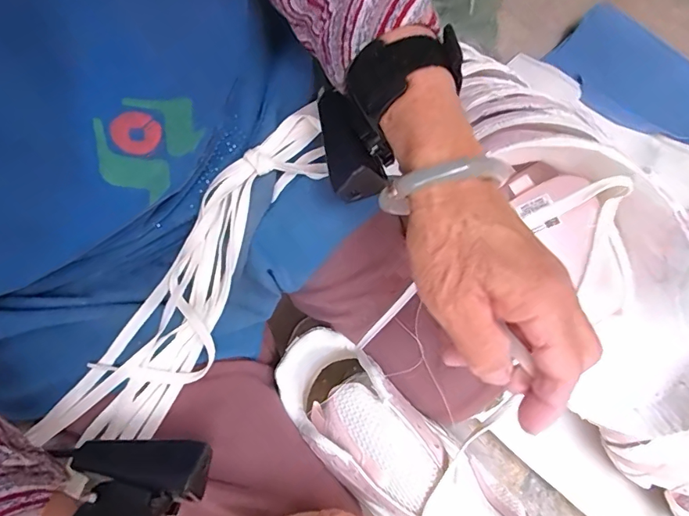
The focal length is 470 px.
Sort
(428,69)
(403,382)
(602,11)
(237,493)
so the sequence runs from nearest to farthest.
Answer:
(428,69)
(237,493)
(403,382)
(602,11)

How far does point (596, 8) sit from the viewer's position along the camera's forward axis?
77.1cm

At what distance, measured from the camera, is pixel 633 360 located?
0.311 metres

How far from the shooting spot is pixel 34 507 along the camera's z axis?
0.216 metres

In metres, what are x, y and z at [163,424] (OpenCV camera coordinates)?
(-0.122, 0.112, 0.317)

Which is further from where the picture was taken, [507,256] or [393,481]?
[393,481]

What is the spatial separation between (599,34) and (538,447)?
679mm

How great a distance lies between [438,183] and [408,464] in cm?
20.2

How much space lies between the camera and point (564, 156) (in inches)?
12.71

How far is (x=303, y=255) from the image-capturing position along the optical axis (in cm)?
36.5

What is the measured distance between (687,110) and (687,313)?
722 mm

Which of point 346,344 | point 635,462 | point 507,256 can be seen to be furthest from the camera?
point 635,462

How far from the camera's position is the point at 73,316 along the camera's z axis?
12.20 inches

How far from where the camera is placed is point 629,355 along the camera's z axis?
31.3 centimetres

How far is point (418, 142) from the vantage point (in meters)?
0.220

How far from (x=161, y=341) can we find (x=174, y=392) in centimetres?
3.6

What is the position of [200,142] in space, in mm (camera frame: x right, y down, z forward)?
(-89, -71, 286)

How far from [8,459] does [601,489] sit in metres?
0.665

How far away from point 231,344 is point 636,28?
835 mm

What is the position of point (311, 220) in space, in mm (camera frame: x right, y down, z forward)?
(-25, -28, 357)

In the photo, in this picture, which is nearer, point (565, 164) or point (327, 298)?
point (565, 164)

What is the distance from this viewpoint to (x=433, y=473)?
1.024ft

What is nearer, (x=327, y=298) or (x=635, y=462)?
(x=327, y=298)
